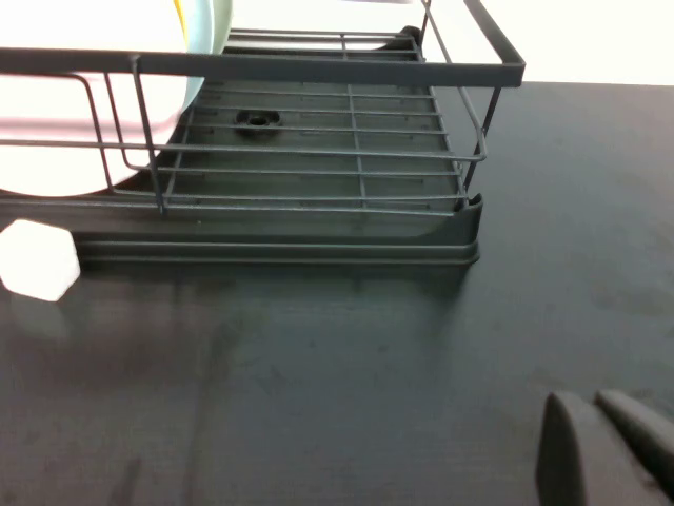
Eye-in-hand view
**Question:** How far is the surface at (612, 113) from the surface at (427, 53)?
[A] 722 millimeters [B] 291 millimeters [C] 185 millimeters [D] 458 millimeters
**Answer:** C

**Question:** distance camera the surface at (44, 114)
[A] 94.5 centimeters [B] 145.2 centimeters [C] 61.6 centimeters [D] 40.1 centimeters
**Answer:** D

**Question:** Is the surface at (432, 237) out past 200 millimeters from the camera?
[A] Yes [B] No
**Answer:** A

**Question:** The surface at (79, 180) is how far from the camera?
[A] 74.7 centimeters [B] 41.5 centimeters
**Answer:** B

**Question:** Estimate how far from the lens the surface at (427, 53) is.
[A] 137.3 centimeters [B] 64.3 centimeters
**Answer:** B

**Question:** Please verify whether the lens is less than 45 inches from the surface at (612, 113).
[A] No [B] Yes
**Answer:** B

